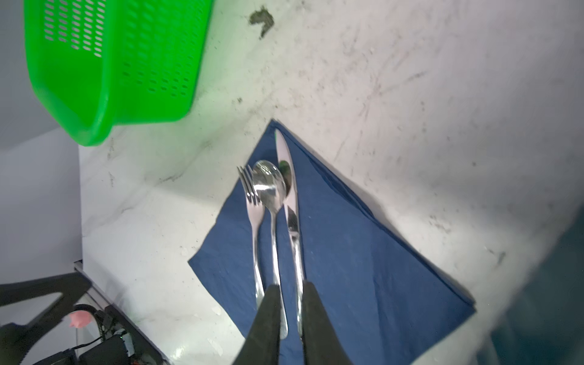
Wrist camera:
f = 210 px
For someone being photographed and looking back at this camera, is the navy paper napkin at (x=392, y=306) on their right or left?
left
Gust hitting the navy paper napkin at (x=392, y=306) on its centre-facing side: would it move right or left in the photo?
right
